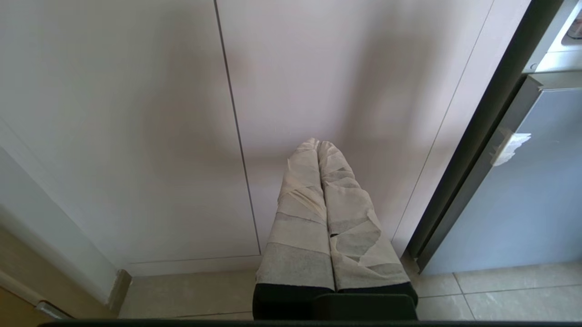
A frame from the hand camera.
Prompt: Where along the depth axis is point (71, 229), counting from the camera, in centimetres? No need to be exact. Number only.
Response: 79

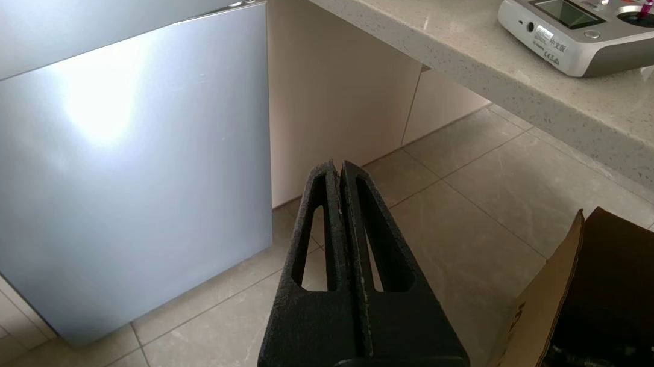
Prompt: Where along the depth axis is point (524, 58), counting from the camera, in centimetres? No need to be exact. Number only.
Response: 50

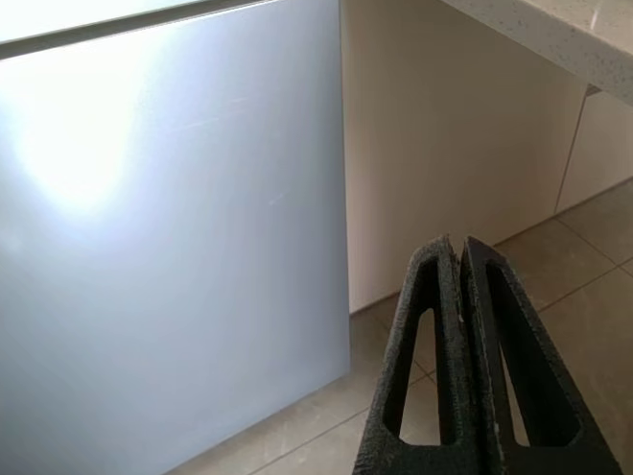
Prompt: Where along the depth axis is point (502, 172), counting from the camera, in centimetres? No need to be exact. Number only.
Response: 124

